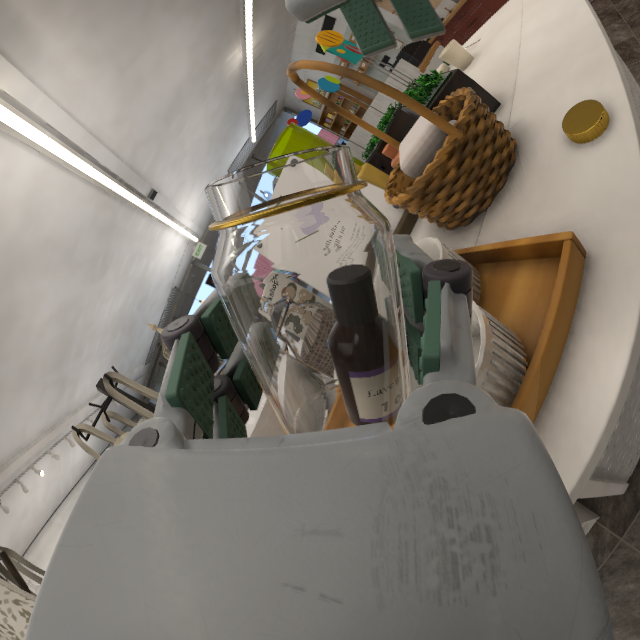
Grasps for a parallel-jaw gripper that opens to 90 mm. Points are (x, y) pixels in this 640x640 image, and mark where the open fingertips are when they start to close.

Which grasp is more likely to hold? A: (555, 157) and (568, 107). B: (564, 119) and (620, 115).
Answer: B

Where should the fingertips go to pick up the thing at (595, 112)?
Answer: [[561, 141], [613, 105]]

